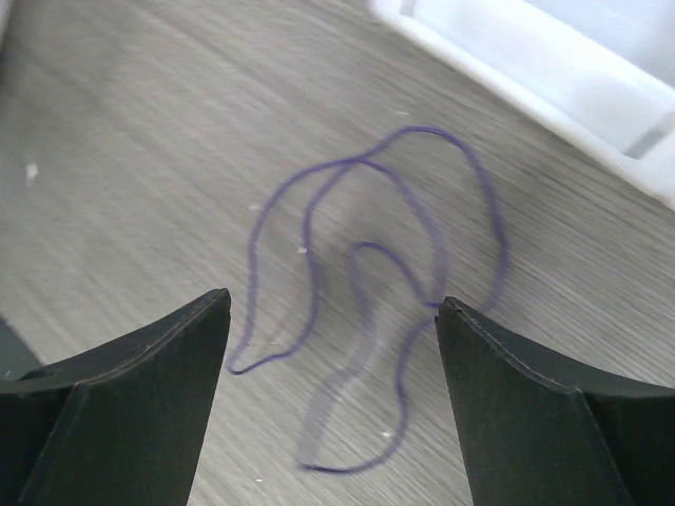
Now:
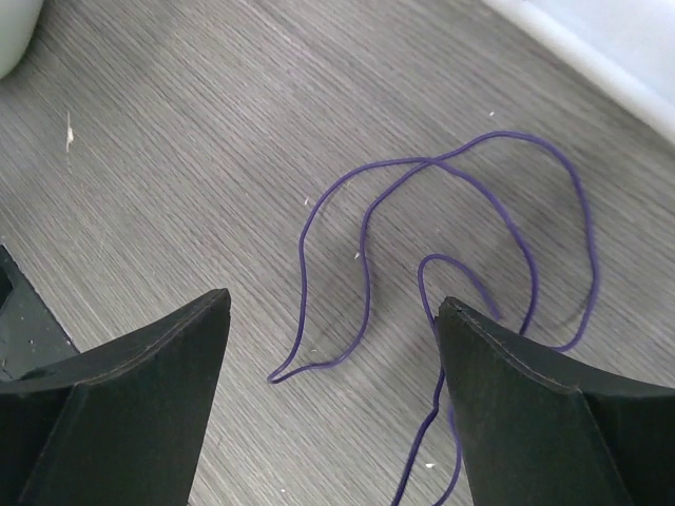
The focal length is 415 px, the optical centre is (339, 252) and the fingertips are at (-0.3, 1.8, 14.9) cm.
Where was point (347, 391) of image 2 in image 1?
[307, 376]
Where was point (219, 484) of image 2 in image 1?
[200, 484]
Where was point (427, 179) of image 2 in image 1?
[355, 175]
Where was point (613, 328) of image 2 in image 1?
[524, 286]
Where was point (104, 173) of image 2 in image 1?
[67, 203]
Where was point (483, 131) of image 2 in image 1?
[397, 128]
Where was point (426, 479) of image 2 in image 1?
[385, 447]
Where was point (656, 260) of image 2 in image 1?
[550, 223]
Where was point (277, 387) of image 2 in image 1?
[244, 381]
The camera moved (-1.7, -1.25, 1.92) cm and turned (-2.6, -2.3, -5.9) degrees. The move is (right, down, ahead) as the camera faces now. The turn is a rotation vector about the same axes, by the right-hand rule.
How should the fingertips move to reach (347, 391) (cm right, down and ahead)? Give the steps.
Same point in image 1: (307, 376)
Lens distortion: small
Corrected for the turn = (307, 376) rotated by (2.6, 2.3, 5.9) degrees = (313, 352)
Parallax in y = 352 - 391 = -39 px
Pixels from centre = 352 - 252 = 100 px
Depth = (focal length × move down - pixels from centre × move ahead) / parallax = (415 × (-1.25) - 100 × 1.92) / (-39) = (-518.75 - 192) / (-39) = -710.75 / (-39) = 18.2 cm
Right of the camera = (x - centre x) × depth / focal length = (347 - 339) × 18.2 / 415 = 0.4 cm
Down from the camera = (y - centre y) × depth / focal length = (391 - 252) × 18.2 / 415 = 6.1 cm
From the fingertips = (right, down, depth) - fingertips = (0.4, 6.1, 18.2) - (-0.3, 1.8, 14.9) = (0.7, 4.3, 3.3) cm
Between the fingers? no
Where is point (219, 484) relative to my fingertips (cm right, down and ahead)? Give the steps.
Same point in image 1: (200, 484)
Lens distortion: small
Corrected for the turn = (200, 484) rotated by (2.6, 2.3, 5.9) degrees = (200, 443)
Parallax in y = 443 - 484 = -41 px
Pixels from centre = 443 - 252 = 191 px
Depth = (focal length × move down - pixels from centre × move ahead) / parallax = (415 × (-1.25) - 191 × 1.92) / (-41) = (-518.75 - 366.72) / (-41) = -885.47 / (-41) = 21.6 cm
Right of the camera = (x - centre x) × depth / focal length = (219 - 339) × 21.6 / 415 = -6.2 cm
Down from the camera = (y - centre y) × depth / focal length = (484 - 252) × 21.6 / 415 = 12.1 cm
From the fingertips = (right, down, depth) - fingertips = (-6.2, 12.1, 21.6) - (-0.3, 1.8, 14.9) = (-5.9, 10.3, 6.7) cm
Between the fingers? no
